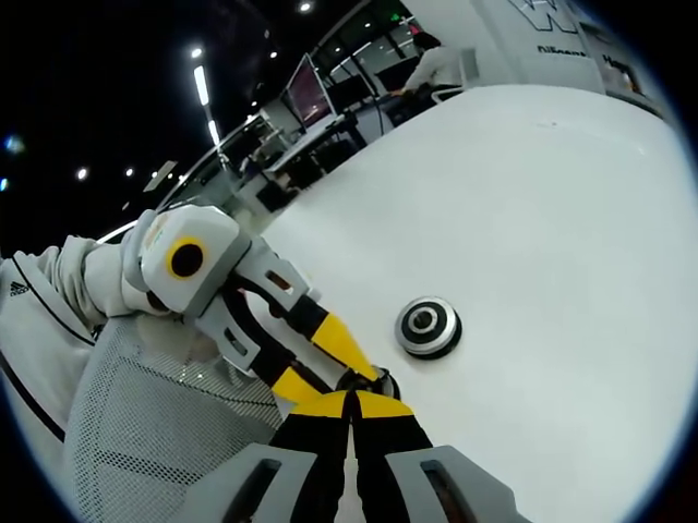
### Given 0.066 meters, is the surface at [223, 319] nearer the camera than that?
Nope.

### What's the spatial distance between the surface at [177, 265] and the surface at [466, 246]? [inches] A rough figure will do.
About 9 inches.

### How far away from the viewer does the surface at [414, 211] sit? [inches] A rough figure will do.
About 10 inches.

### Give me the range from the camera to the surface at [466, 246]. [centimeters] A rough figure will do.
About 19 centimeters.

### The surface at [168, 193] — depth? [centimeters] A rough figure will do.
About 363 centimeters.

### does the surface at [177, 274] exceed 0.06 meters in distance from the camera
Yep.

